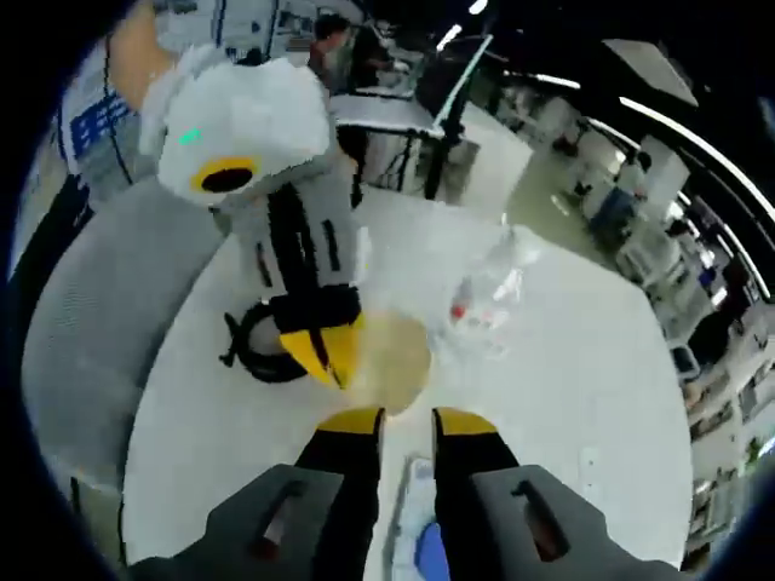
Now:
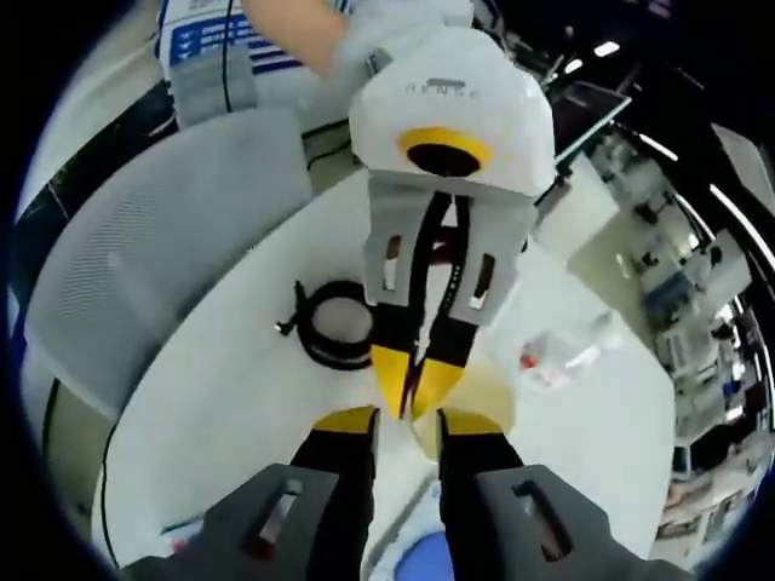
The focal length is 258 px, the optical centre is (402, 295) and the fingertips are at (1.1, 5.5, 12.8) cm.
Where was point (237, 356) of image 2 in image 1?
[197, 398]
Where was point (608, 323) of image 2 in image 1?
[517, 242]
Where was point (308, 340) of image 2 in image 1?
[251, 364]
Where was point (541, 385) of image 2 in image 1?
[481, 328]
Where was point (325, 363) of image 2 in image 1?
[271, 380]
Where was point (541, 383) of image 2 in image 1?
[480, 326]
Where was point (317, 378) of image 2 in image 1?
[273, 395]
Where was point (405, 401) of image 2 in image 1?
[329, 374]
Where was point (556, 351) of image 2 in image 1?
[482, 290]
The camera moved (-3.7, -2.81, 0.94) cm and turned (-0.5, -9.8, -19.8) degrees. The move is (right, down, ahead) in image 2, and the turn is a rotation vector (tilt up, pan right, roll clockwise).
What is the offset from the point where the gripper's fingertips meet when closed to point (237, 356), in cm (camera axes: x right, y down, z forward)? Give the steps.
Match in image 1: (197, 398)
Lens distortion: too large to triangulate
Depth ≈ 22.0 cm
Right of the camera ≈ -17.0 cm
Down from the camera ≈ 6.3 cm
From the fingertips = (right, down, depth) - fingertips = (-17.0, 6.3, 22.0) - (1.1, 5.5, 12.8) = (-18.1, 0.8, 9.2) cm
Between the fingers? no
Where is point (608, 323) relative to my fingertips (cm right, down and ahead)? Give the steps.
Match in image 1: (517, 242)
Lens distortion: too large to triangulate
Depth ≈ 15.9 cm
Right of the camera ≈ 16.7 cm
Down from the camera ≈ 2.3 cm
From the fingertips = (right, down, depth) - fingertips = (16.7, 2.3, 15.9) - (1.1, 5.5, 12.8) = (15.6, -3.2, 3.1) cm
Between the fingers? no
